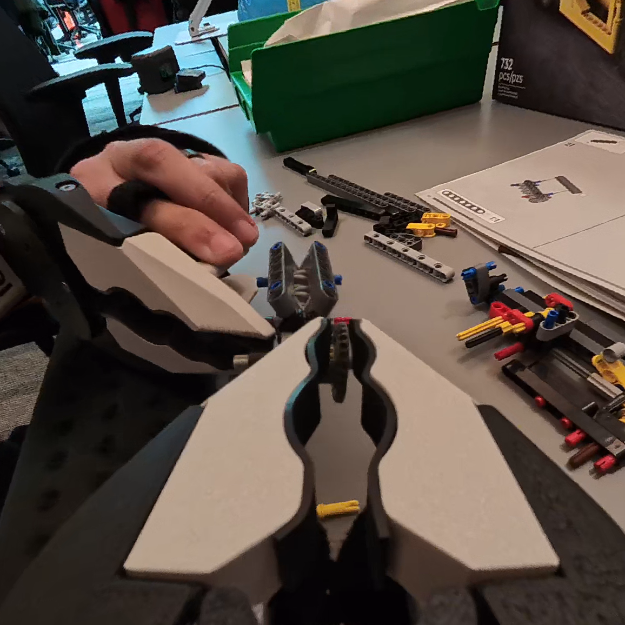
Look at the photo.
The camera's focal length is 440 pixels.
> Give me the direct distance from the spot at pixel <80, 274> to the spot at pixel <509, 237>. In centimetres, please. Round it. Just the number.
27
> The spot at pixel <19, 204> vs the spot at pixel <381, 107>, which is nearer the lens?
spot at pixel <19, 204>
> Of the spot at pixel <556, 300> and the spot at pixel <509, 237>, which lies nearer to the camera?
spot at pixel <556, 300>
> The spot at pixel <80, 274> or the spot at pixel <195, 115>: which one is farther away from the camera?
spot at pixel <195, 115>
> From this vantage point, how far off is the spot at pixel <566, 384> in centimetres? Round it. Just the number.
21
> Say how far the spot at pixel <19, 204> is from the spot at pixel <381, 107>. In centimetres, please. Round it. Just the number.
44
> Estimate the true distance between the spot at pixel <556, 300> and the spot at pixel <566, 384>. In centimetres, please. Round it. Just the number.
5
